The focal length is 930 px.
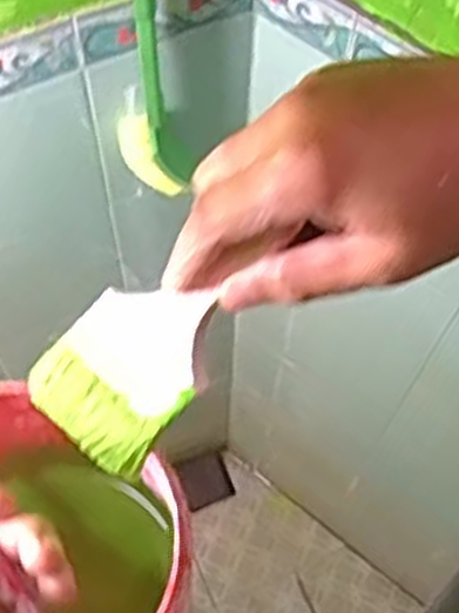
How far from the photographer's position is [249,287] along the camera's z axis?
353 mm

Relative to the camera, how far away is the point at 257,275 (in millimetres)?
350

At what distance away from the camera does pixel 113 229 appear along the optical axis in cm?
115.1

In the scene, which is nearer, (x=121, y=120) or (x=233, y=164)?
(x=233, y=164)

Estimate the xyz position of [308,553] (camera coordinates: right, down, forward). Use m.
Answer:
(0.179, 0.567, 2.160)

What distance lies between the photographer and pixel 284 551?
85.29 inches

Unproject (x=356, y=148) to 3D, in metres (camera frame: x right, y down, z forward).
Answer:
(0.041, -0.051, 0.304)

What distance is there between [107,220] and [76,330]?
734 millimetres

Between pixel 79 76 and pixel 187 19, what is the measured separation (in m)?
0.115

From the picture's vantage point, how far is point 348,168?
306mm

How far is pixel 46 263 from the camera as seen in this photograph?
3.773 feet

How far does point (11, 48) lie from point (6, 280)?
15.20 inches

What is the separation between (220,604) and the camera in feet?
7.004

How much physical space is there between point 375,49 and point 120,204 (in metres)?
0.404

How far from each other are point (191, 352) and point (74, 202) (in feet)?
2.418

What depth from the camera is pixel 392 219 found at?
313 millimetres

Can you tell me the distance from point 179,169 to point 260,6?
18.5 centimetres

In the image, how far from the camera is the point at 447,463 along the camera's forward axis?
4.160 ft

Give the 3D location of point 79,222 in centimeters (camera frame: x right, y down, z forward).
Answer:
(-18.1, -10.1, 111.8)
